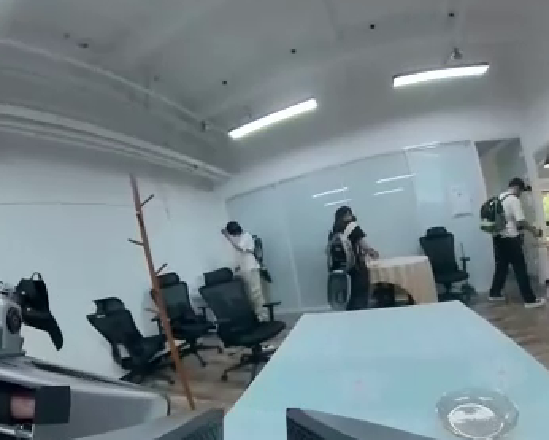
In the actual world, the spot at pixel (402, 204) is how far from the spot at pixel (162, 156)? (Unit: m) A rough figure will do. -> 3.5 m
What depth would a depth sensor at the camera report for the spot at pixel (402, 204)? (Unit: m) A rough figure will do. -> 3.6 m
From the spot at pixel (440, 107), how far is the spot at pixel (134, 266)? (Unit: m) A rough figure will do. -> 5.1 m
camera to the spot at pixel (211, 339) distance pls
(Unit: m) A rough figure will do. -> 3.1 m
